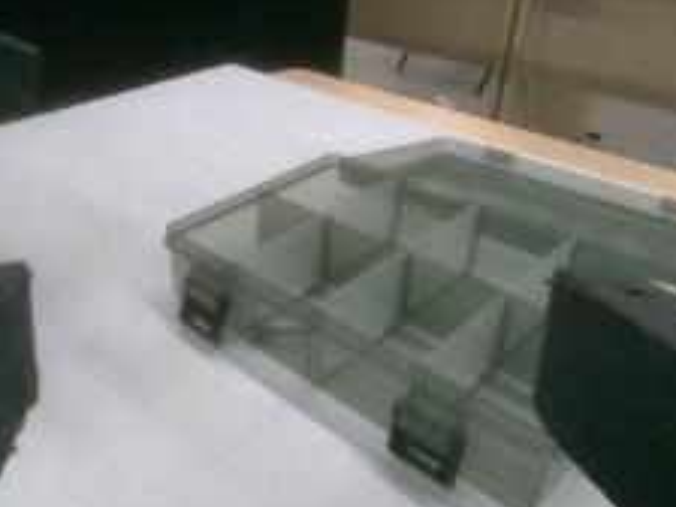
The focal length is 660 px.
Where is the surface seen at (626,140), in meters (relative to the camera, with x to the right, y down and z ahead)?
(0.436, -0.175, 1.099)

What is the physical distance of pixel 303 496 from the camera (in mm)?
230

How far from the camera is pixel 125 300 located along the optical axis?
0.320 m

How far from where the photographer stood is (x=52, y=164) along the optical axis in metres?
0.453

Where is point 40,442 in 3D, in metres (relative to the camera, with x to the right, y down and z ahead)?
(-0.114, 0.073, 0.238)

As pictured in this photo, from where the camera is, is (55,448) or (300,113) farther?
(300,113)

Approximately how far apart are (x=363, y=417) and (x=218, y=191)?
0.215m

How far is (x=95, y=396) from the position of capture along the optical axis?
10.29 inches

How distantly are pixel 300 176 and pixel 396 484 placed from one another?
0.623 feet

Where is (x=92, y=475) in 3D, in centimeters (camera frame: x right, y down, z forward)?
(-8.9, 8.1, 22.7)

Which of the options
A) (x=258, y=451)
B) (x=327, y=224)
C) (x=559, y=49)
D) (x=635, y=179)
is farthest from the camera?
(x=559, y=49)

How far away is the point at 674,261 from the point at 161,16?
2.563ft

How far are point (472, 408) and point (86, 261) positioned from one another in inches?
8.89

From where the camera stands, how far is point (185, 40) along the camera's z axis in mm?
971

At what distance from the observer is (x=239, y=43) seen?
1052 millimetres

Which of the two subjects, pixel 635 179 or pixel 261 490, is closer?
pixel 261 490

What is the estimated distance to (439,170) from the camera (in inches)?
18.16

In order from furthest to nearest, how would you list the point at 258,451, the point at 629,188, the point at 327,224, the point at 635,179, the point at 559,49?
the point at 559,49 > the point at 635,179 > the point at 629,188 > the point at 327,224 > the point at 258,451

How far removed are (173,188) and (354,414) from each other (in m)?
0.227

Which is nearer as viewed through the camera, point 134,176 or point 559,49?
point 134,176

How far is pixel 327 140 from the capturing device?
51.0cm

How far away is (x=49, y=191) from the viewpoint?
16.37 inches

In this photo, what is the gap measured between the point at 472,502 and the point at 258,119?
386 mm
